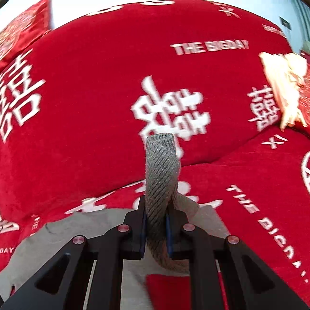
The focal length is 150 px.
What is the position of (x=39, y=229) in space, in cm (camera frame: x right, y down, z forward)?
(-38.8, 24.2, 32.6)

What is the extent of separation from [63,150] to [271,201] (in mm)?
501

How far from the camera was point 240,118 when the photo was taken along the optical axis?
0.379m

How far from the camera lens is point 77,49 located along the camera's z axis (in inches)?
10.34

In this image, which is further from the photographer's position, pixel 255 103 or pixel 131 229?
pixel 255 103

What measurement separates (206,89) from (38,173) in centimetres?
50.7

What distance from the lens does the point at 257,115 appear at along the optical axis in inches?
15.01

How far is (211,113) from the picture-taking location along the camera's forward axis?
0.367 m

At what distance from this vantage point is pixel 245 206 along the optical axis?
26.4cm

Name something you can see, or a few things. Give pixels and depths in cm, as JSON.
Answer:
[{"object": "sleeve cuff", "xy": [162, 171], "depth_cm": 8.3}]

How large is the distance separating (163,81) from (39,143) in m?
0.351

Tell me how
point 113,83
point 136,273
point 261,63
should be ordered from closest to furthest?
point 136,273
point 113,83
point 261,63

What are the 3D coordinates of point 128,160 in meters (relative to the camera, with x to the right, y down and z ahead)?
(-0.064, 0.012, 0.344)

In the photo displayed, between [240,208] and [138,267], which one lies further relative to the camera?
[240,208]

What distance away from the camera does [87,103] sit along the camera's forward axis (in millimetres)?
303

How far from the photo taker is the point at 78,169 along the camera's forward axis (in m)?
0.320

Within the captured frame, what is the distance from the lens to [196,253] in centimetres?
5.4

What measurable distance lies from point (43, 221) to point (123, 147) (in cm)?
40.2
